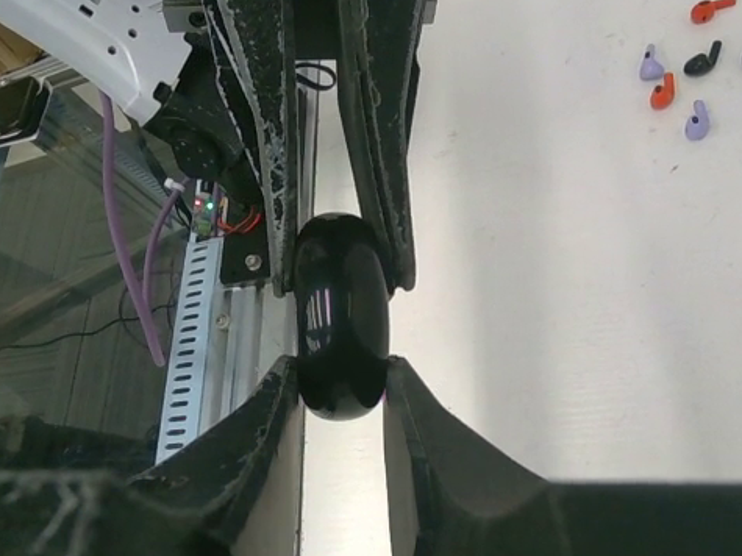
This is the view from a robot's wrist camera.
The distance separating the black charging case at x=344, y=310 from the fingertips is 1.0 inches.
